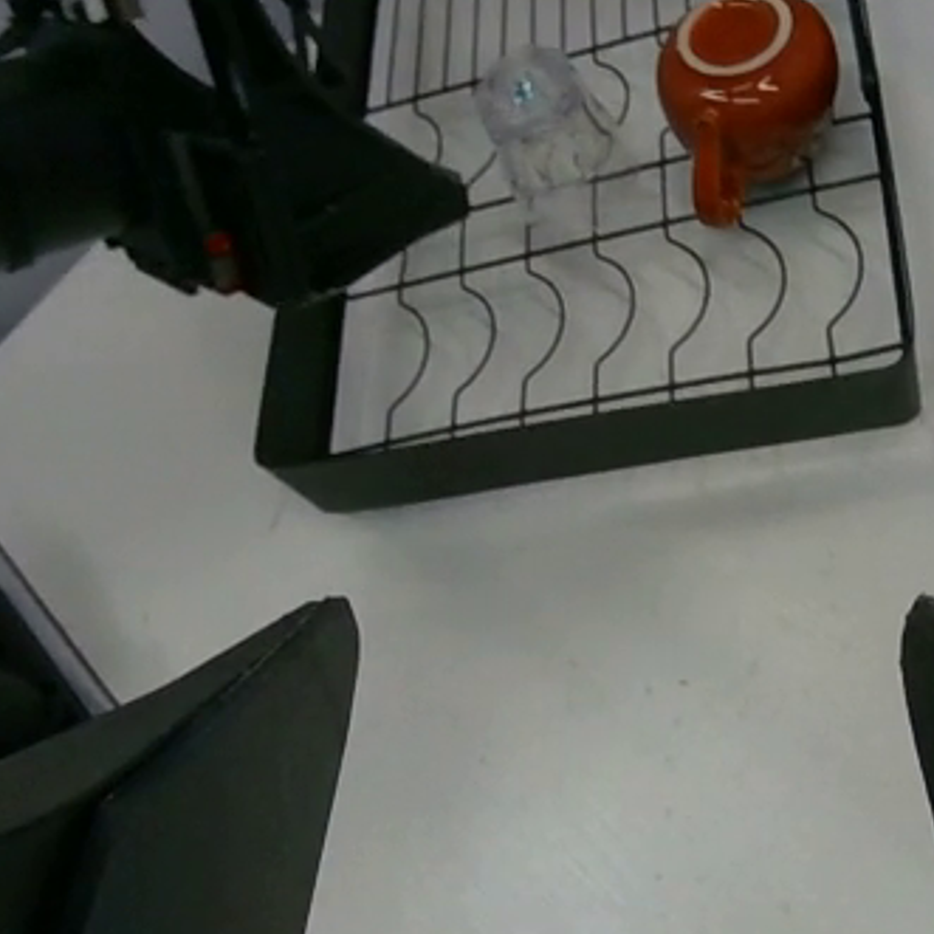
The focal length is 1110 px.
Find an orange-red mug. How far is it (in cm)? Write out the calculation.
Location: (751, 71)
Edges: (674, 126), (837, 72)
Span in pixels = √((837 − 674)² + (126 − 72)²) = 172 px
Actual span ≈ 7.4 cm
Distance = focal length × actual span ÷ span in pixels = 1110 × 7.4 ÷ 172 = 47.8 cm
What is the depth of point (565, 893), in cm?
43.5
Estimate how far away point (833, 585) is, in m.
0.453
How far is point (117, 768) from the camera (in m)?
0.088
